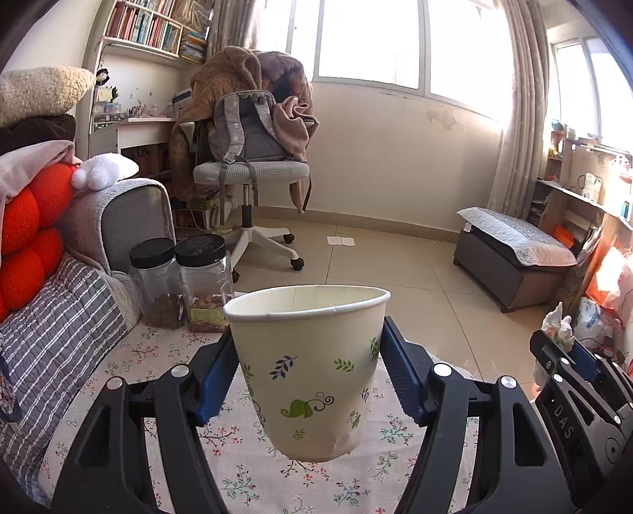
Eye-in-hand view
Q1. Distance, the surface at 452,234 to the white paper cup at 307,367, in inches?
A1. 77.5

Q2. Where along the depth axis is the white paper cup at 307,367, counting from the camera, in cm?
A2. 8.1

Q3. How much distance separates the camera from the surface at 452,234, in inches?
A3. 66.5

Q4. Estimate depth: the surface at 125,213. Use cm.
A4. 36.8

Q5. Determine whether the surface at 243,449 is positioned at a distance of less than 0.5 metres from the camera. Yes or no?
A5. Yes

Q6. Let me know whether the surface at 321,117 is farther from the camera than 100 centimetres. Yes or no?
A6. Yes

